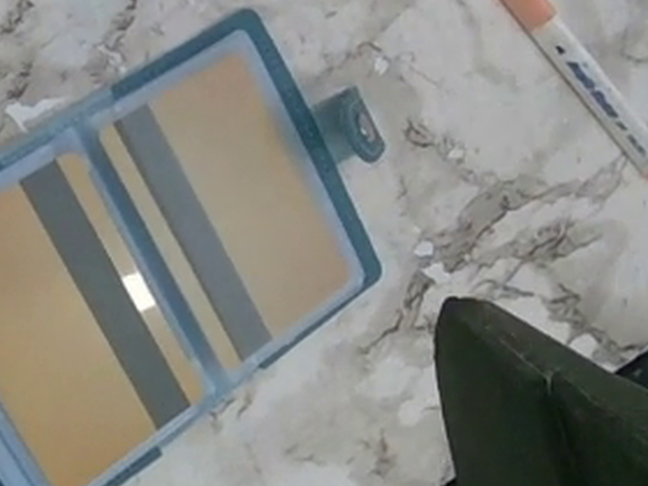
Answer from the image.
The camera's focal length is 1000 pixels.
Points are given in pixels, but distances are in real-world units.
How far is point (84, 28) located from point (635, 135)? From point (84, 28) to point (635, 135) it is 23.5 cm.
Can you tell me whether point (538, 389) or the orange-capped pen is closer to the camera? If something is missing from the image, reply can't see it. Of the orange-capped pen and point (538, 389), the one nearer the lens is point (538, 389).
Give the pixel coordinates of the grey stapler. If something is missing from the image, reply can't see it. can't see it
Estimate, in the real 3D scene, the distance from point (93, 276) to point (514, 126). The actual distance between point (93, 276) and point (514, 126) is close to 18.6 cm.
